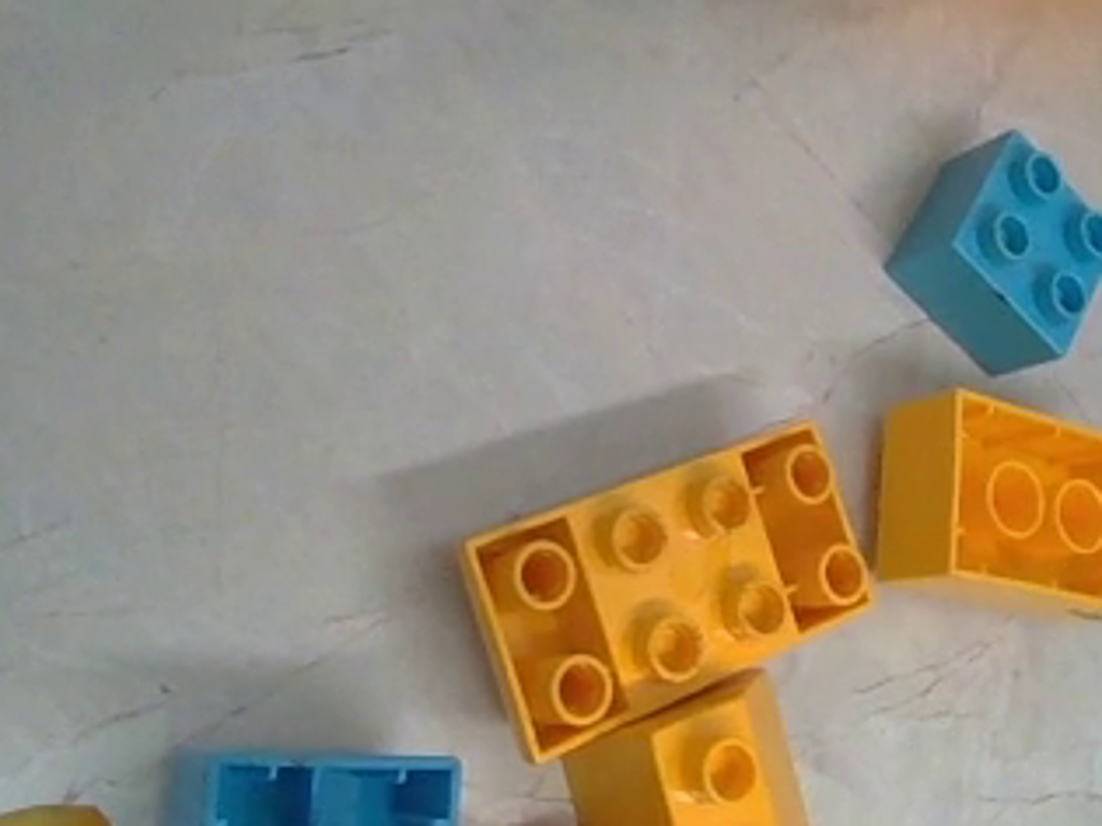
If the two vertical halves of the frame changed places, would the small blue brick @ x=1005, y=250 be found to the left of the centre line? Yes.
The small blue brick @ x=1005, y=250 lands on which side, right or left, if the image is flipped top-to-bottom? Right.
